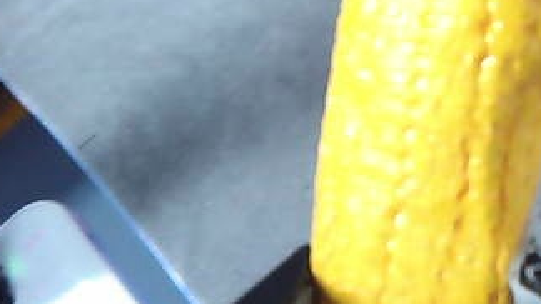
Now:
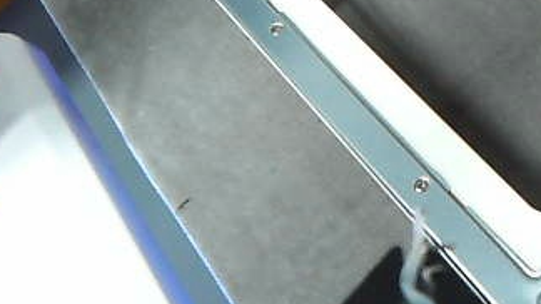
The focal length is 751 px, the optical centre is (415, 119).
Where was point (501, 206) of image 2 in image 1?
out of view
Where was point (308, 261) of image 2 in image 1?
out of view
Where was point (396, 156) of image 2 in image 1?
hidden
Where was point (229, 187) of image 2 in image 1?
out of view
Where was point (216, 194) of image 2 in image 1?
out of view
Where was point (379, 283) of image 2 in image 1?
on the gripper
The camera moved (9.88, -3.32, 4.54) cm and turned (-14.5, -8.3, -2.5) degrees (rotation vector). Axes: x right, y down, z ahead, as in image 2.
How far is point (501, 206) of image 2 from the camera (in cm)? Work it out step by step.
Match in image 1: out of view, so can't triangulate
Depth by eye ≈ 31.4 cm
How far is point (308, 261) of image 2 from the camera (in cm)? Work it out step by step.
Match in image 1: out of view, so can't triangulate
Depth by eye ≈ 38.3 cm
